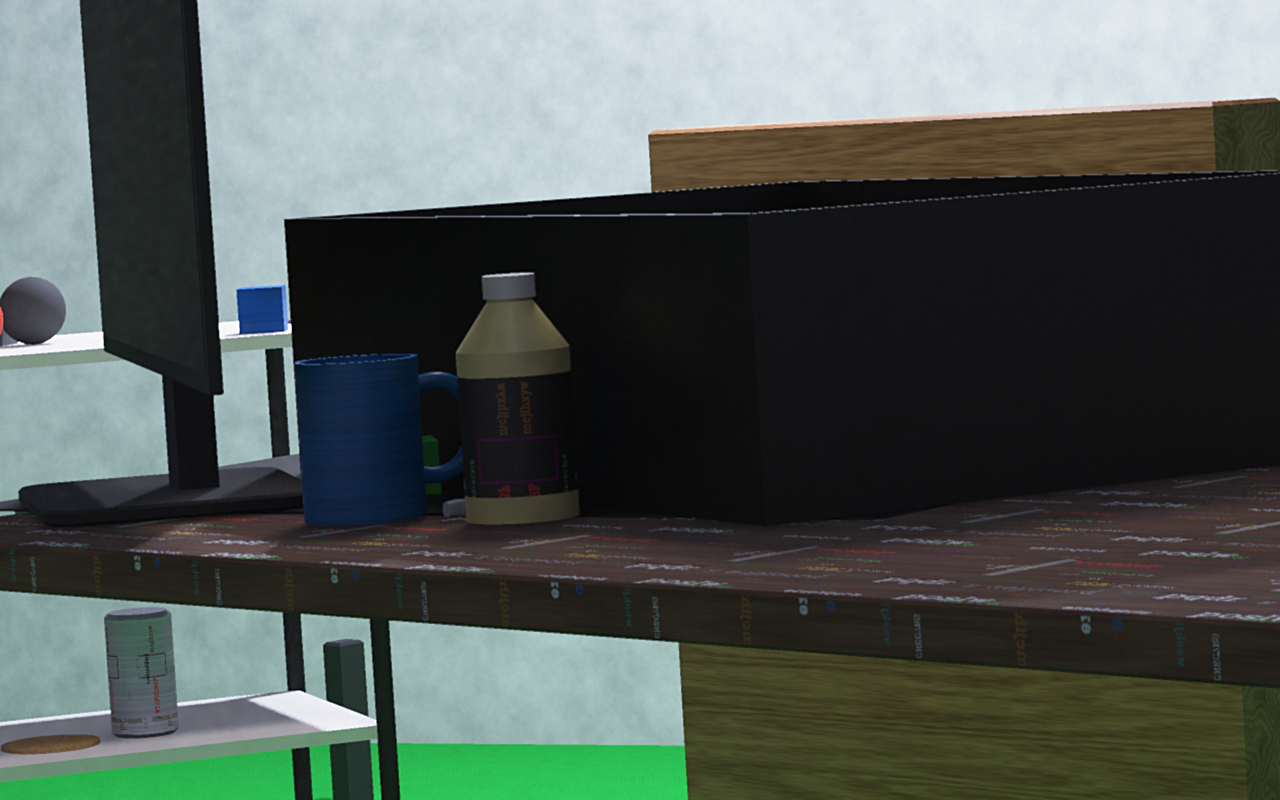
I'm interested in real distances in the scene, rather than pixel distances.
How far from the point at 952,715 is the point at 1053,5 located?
89.62 inches

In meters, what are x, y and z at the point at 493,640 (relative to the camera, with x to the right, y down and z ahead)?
(-0.230, 0.377, 6.684)

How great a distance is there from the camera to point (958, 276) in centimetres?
237.6

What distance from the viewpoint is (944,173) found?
4.08 meters

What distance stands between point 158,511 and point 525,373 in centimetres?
28.6

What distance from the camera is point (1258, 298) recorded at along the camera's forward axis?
2479 mm

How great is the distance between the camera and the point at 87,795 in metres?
6.43

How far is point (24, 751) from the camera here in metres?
4.12

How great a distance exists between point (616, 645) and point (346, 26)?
1.06 meters

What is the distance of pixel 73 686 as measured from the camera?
7.01 metres

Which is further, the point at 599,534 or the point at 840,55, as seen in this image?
the point at 840,55

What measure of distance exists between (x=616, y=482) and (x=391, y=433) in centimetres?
13.3

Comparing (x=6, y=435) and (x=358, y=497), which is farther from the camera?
(x=6, y=435)

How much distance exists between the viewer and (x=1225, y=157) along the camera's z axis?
3851 millimetres

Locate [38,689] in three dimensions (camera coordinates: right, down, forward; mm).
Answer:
(-992, 477, 7034)

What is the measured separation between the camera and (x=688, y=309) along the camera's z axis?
7.783ft

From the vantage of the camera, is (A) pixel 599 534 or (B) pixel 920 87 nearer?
(A) pixel 599 534
